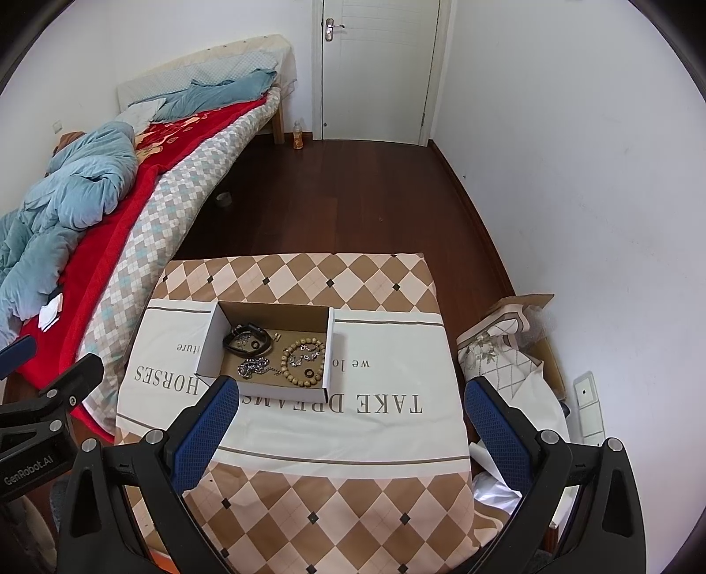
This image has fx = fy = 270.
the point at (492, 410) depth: 0.08 m
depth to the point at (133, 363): 0.37 m
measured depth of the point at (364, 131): 1.88 m
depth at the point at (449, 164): 1.62 m
